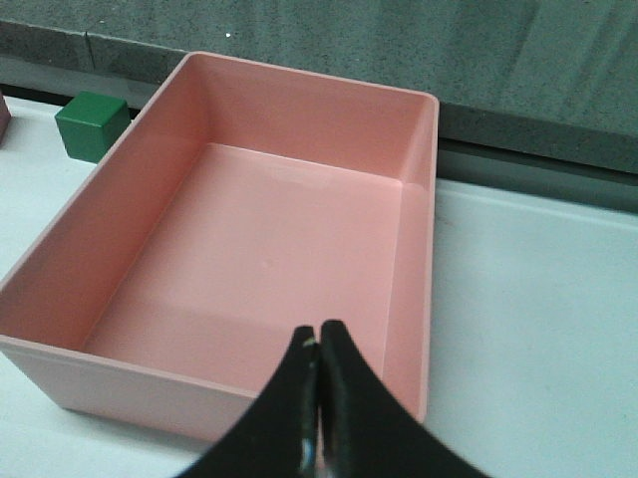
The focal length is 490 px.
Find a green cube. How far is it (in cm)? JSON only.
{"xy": [94, 119], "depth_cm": 46.7}
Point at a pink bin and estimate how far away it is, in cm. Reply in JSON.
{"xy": [260, 206], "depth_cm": 47.6}
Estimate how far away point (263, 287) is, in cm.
41.0
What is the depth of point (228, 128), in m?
0.518
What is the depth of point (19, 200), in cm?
45.0
